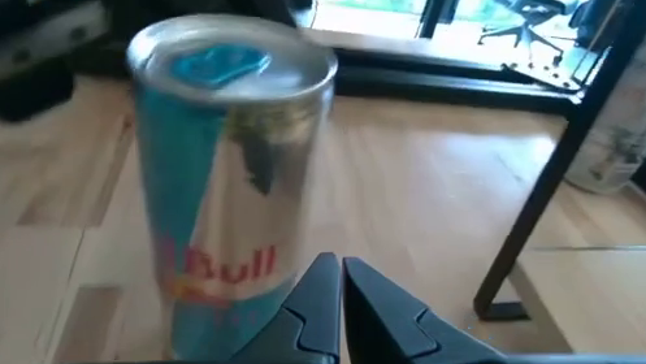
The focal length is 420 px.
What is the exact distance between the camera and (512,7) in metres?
3.169

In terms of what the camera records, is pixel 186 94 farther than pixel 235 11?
No

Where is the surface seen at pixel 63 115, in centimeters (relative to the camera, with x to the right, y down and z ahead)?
(-19.3, -5.0, 30.7)

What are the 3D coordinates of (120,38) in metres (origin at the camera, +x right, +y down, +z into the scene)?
(-0.075, -0.053, 0.154)

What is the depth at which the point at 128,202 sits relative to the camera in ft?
0.812

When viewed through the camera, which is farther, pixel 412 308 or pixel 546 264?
pixel 546 264

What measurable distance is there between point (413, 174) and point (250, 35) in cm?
21.8

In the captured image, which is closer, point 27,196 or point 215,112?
point 215,112

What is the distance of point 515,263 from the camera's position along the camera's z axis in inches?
7.79

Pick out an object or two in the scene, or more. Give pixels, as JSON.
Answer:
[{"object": "can", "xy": [232, 187]}]

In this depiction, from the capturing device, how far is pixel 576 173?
0.337 metres

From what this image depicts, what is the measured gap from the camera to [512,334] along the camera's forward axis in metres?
0.219

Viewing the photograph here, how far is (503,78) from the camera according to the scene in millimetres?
472

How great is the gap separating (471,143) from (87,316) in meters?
0.316

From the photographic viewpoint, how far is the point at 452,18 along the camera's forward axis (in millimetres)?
3342

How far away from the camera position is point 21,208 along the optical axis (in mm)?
230

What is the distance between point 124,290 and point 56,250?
0.046 metres

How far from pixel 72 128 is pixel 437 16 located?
2351mm
